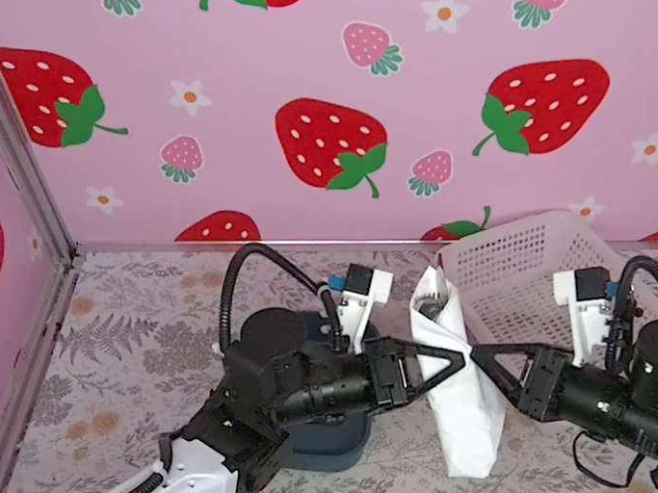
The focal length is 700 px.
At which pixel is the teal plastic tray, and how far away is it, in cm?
(334, 447), 91.4 cm
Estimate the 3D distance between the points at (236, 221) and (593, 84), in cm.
63.2
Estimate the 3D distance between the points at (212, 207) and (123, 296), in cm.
21.2
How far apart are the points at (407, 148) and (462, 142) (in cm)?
8.9
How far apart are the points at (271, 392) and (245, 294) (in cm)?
59.5
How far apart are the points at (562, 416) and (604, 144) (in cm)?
63.5
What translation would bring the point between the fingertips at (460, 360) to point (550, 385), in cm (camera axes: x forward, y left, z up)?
-8.8, -6.7, -1.6
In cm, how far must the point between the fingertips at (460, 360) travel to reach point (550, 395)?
11.3
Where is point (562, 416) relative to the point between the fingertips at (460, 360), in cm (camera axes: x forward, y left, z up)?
-5.9, -8.5, -4.7
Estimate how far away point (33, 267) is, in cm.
120.5
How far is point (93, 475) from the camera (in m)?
0.966
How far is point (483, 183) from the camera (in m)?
1.183
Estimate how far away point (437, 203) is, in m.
1.210
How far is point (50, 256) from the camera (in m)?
1.256
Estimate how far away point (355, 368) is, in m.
0.662
